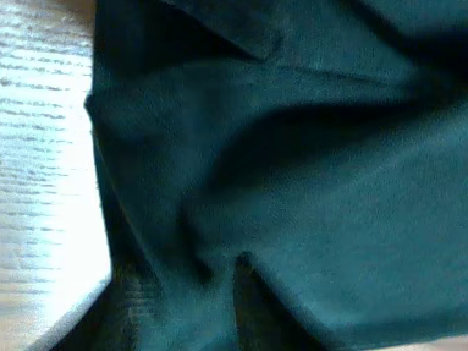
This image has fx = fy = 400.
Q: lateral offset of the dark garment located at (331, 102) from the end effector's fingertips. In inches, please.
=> 2.1 in right
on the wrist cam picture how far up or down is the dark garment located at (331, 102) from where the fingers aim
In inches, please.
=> 0.7 in up
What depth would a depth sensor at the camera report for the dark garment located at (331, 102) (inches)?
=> roughly 5.7 in
